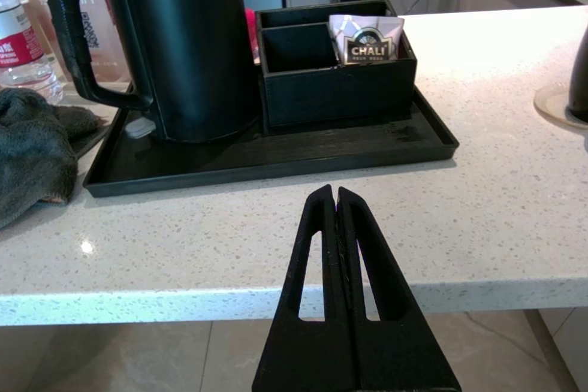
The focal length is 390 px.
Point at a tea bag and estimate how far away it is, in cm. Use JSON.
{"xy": [365, 35], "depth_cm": 42.1}
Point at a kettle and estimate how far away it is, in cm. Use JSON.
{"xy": [184, 39], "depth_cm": 35.0}
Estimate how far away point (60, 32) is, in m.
0.316
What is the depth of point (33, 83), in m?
0.473
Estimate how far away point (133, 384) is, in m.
1.069
